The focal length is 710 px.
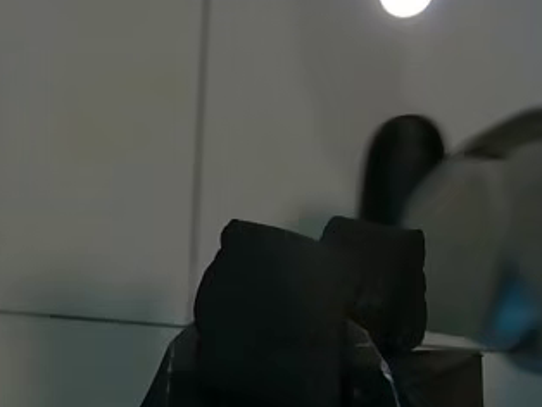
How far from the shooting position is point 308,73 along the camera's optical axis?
594mm

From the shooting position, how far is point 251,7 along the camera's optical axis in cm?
58.9

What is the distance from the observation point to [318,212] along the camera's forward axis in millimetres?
604

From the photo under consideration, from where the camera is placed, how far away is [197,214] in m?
0.604

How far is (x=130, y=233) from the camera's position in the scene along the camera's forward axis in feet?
1.984

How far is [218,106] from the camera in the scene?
0.597 m

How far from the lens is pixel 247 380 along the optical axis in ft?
0.264

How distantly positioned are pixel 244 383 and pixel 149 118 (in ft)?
1.753

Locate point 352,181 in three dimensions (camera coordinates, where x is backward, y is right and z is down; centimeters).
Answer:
(-60.2, 6.7, -1.8)

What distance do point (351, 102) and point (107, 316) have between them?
0.913 feet

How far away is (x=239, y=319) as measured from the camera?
85 millimetres

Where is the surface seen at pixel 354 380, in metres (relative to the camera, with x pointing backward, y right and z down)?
(-0.081, 0.009, 0.020)

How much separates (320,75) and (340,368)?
529 millimetres

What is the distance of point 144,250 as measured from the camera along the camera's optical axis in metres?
0.606

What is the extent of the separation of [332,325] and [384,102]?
0.528m

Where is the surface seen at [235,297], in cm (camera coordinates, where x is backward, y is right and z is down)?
(-8.8, -0.5, 1.2)

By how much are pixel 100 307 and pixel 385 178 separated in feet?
0.878
